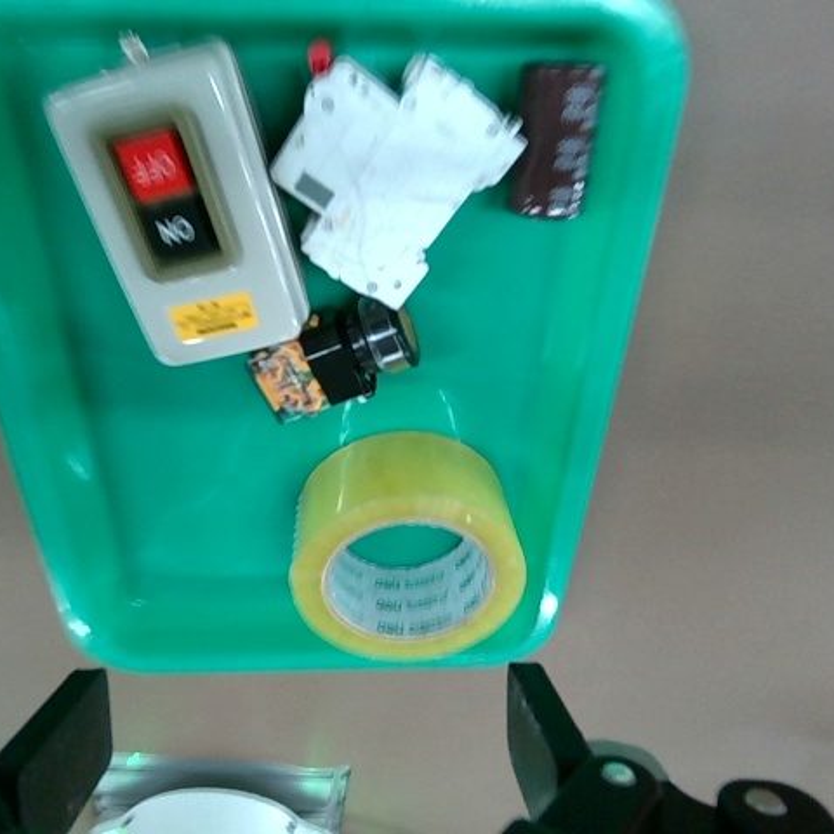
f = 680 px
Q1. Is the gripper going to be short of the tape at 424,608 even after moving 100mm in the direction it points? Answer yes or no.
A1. yes

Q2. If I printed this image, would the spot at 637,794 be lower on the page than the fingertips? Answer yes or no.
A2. Yes.

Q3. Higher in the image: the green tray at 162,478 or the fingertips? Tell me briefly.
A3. In the image, the green tray at 162,478 appears higher than the fingertips.

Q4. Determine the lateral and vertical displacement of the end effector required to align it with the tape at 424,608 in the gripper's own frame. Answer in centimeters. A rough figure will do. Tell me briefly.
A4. Go 5cm to the right and 5cm down.

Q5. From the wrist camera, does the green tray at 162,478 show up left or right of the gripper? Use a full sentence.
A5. Relative to my fingers, the green tray at 162,478 is on my left.

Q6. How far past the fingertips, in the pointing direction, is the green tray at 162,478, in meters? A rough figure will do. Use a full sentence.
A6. The fingertips would draw even with the green tray at 162,478 after a forward move of 0.18m.

